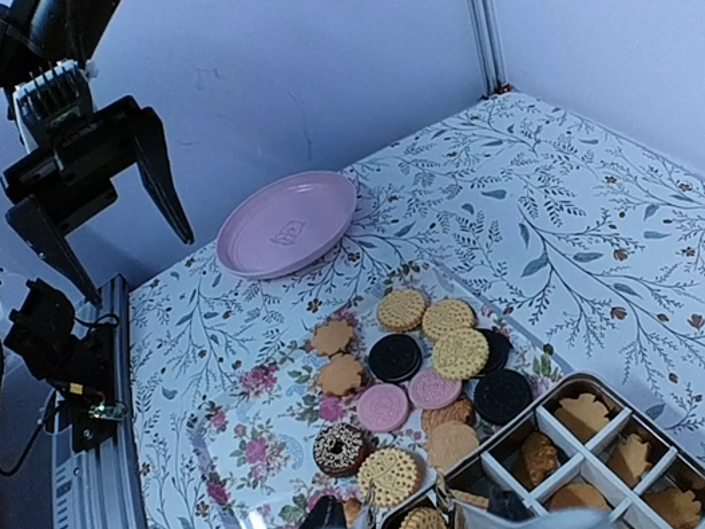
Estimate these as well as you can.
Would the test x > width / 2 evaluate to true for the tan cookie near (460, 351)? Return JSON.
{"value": "yes"}
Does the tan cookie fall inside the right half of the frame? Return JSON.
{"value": "yes"}
